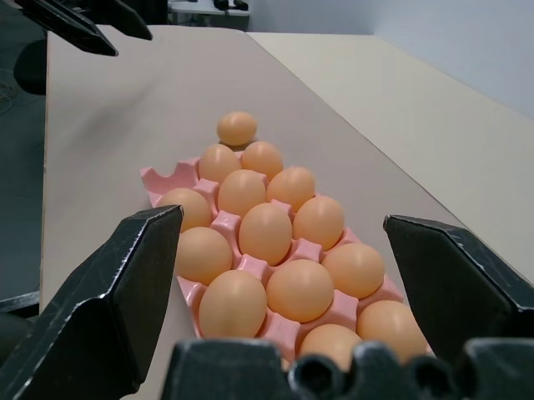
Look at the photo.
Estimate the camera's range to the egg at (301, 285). Roughly 7.8 in.
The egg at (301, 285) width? Roughly 1.5 in.
